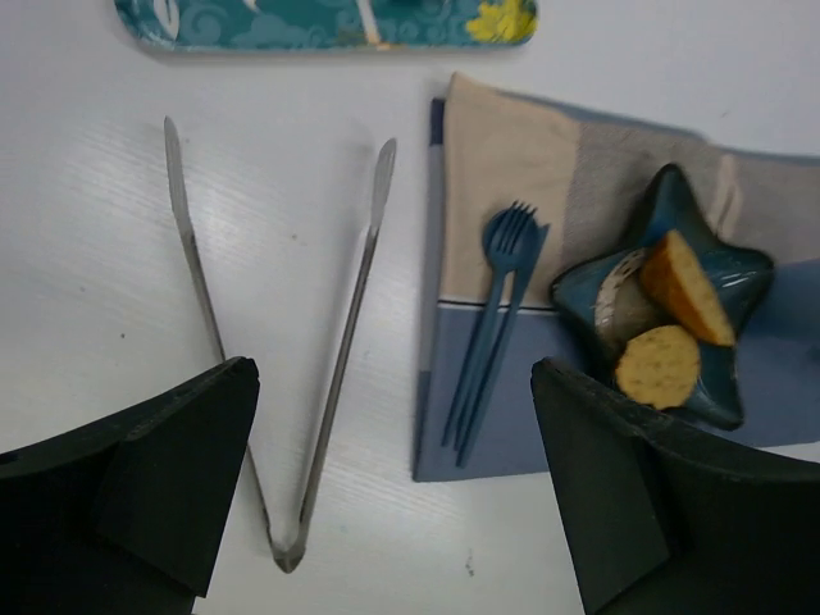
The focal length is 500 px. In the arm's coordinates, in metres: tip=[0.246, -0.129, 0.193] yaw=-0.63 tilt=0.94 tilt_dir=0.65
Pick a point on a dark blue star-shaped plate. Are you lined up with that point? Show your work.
Dark blue star-shaped plate: at (598, 295)
Spot straight below the gripper: (300, 338)
Gap right in the image ~ 0.223 m
Gap up in the image ~ 0.029 m
Image right, in the arm's axes = (cos(yaw), sin(yaw)) = (cos(-0.63), sin(-0.63)) = (0.808, -0.589)
Image up, in the arm's axes = (-sin(yaw), cos(yaw)) = (0.589, 0.808)
Move = gap right * image right + gap up * image up = 0.223 * (0.808, -0.589) + 0.029 * (0.589, 0.808) = (0.197, -0.108) m
New position = tip + move = (0.246, -0.129) + (0.197, -0.108) = (0.443, -0.237) m
Length of the move = sqrt(0.197**2 + (-0.108)**2) = 0.225 m
Lined up (within 0.02 m)? 0.225 >= 0.02, so no
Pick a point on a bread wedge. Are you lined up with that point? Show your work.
Bread wedge: at (673, 278)
Spot straight below the gripper: (300, 338)
Gap right in the image ~ 0.255 m
Gap up in the image ~ 0.040 m
Image right, in the arm's axes = (cos(yaw), sin(yaw)) = (cos(-0.63), sin(-0.63)) = (0.808, -0.589)
Image up, in the arm's axes = (-sin(yaw), cos(yaw)) = (0.589, 0.808)
Move = gap right * image right + gap up * image up = 0.255 * (0.808, -0.589) + 0.040 * (0.589, 0.808) = (0.230, -0.118) m
New position = tip + move = (0.246, -0.129) + (0.230, -0.118) = (0.476, -0.247) m
Length of the move = sqrt(0.230**2 + (-0.118)**2) = 0.259 m
Lined up (within 0.02 m)? 0.259 >= 0.02, so no
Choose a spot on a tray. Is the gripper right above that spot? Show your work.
Tray: at (169, 24)
Spot straight below the gripper: (300, 338)
Gap right in the image ~ -0.076 m
Gap up in the image ~ 0.180 m
Image right, in the arm's axes = (cos(yaw), sin(yaw)) = (cos(-0.63), sin(-0.63)) = (0.808, -0.589)
Image up, in the arm's axes = (-sin(yaw), cos(yaw)) = (0.589, 0.808)
Move = gap right * image right + gap up * image up = -0.076 * (0.808, -0.589) + 0.180 * (0.589, 0.808) = (0.045, 0.190) m
New position = tip + move = (0.246, -0.129) + (0.045, 0.190) = (0.291, 0.061) m
Length of the move = sqrt(0.045**2 + 0.190**2) = 0.195 m
Lined up (within 0.02 m)? 0.195 >= 0.02, so no
